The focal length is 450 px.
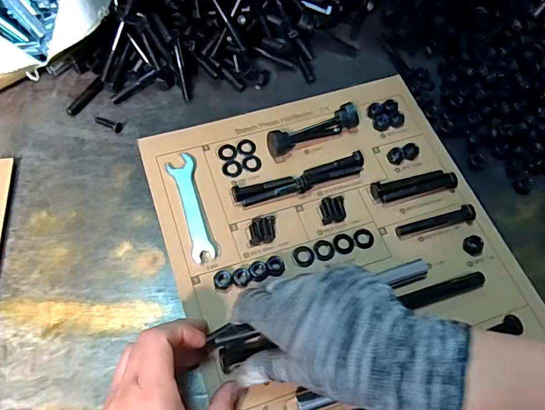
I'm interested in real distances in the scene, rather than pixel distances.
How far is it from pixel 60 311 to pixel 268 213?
20.2 centimetres

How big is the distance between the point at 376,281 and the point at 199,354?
0.156 meters

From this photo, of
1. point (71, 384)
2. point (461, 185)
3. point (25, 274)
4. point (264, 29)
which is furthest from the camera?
point (264, 29)

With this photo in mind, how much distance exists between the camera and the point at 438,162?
459 millimetres

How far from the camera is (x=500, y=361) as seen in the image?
0.256m

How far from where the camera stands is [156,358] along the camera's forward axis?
0.946ft

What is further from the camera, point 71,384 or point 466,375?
point 71,384

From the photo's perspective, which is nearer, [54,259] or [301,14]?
[54,259]

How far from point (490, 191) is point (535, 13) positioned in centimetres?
19.5

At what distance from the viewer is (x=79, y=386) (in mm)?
348

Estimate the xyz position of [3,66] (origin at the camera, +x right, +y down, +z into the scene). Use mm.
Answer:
(-259, -133, 425)

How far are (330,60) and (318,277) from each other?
0.311 m

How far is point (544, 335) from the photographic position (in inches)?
15.03

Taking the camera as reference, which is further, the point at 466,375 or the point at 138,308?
the point at 138,308

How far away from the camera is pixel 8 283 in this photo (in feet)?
1.246

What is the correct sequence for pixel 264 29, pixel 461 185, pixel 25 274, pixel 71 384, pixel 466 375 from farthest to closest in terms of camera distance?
pixel 264 29
pixel 461 185
pixel 25 274
pixel 71 384
pixel 466 375

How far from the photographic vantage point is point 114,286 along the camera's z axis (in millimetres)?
386

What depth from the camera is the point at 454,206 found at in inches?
17.16

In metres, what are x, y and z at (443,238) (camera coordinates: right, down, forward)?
(0.160, 0.031, 0.423)

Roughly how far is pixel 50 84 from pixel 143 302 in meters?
0.269

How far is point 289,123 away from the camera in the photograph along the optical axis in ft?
1.570

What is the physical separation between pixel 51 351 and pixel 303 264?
22.4 centimetres

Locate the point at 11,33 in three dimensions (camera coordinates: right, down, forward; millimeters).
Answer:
(-281, -184, 477)
